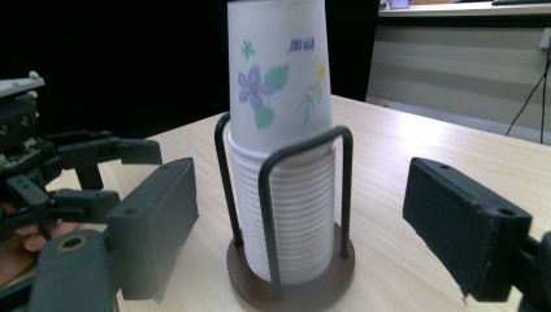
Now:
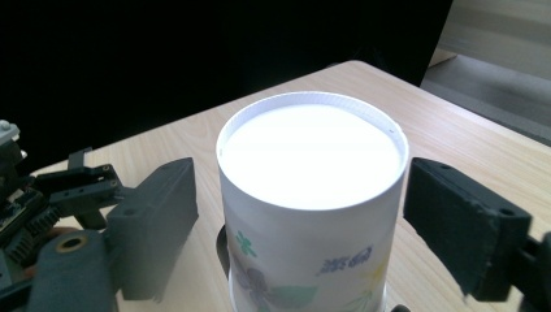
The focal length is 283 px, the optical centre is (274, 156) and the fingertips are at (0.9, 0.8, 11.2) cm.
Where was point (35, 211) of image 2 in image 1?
[46, 157]
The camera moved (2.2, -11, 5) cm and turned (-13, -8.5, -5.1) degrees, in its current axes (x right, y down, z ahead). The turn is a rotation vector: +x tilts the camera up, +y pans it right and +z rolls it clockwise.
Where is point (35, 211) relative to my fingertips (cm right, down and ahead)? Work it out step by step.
In image 1: (46, 157)
Lens distortion: small
With the camera's turn undone = (46, 157) rotated by (13, 8.5, 5.1) degrees = (106, 77)
Shift in y = 77 − 211 = -134 px
Pixels from centre = 77 − 156 = -79 px
Depth = (focal length × move down − pixels from centre × move ahead) ÷ shift = (283 × (-11) − (-79) × 5) ÷ (-134) = (-3113 − (-395)) ÷ (-134) = -2718 ÷ (-134) = 20.3 cm
Right of the camera ≈ -17.3 cm
Down from the camera ≈ 4.0 cm
From the fingertips = (right, down, depth) − fingertips = (-17.3, 4.0, 20.3) − (0.9, 0.8, 11.2) = (-18.2, 3.2, 9.1) cm
Between the fingers? no
